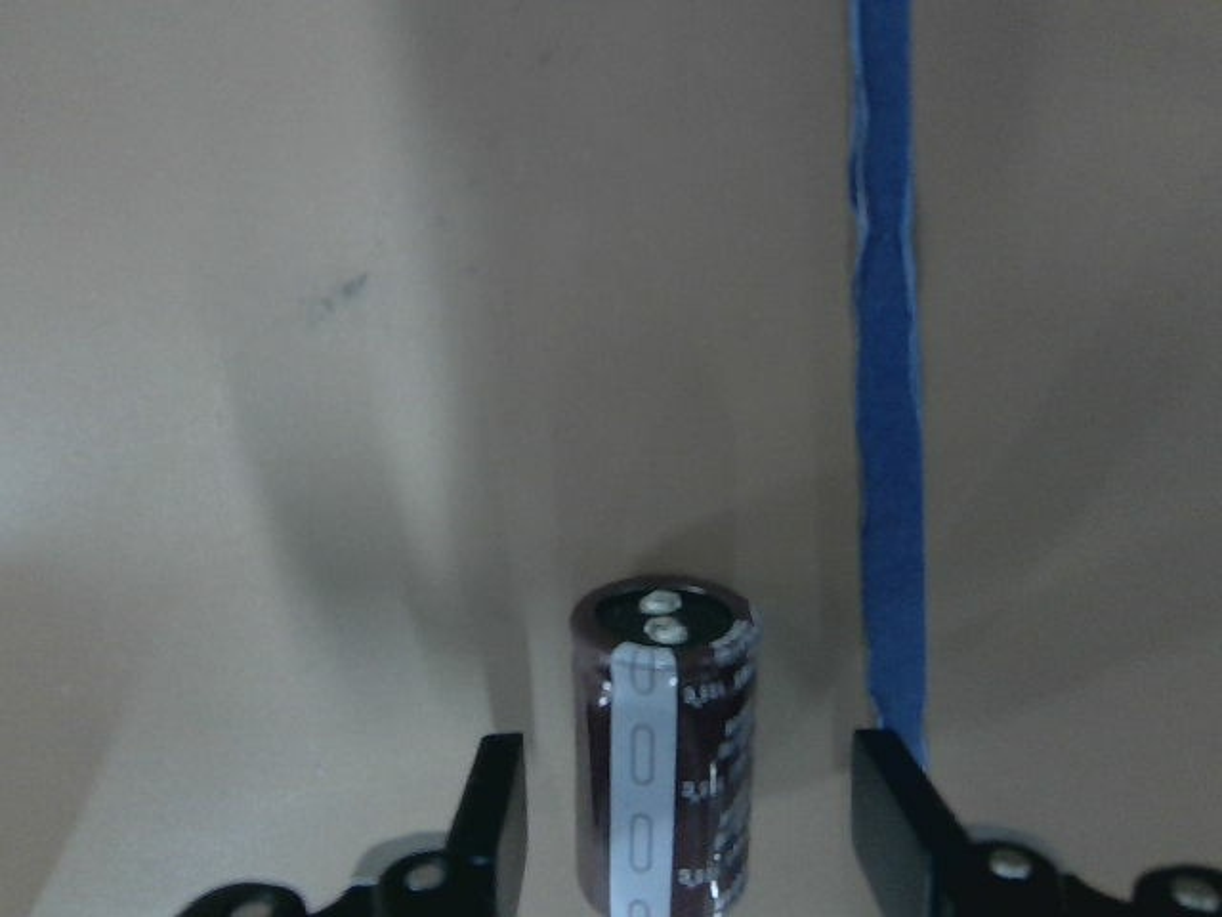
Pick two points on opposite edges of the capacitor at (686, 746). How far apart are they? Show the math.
Real size ~ 2.7 cm
Endpoints: (577, 746), (751, 746)
Apparent size = 751 - 577 = 174 px
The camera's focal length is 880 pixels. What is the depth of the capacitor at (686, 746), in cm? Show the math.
Distance from the camera = focal length * real size / apparent size = 880 * 2.7 / 174 = 13.7 cm
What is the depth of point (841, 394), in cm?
14.5
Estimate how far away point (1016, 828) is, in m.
0.170
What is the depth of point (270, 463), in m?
0.150
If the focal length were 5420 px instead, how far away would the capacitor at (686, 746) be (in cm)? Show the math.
Distance from the camera = focal length * real size / apparent size = 5420 * 2.7 / 174 = 84.1 cm
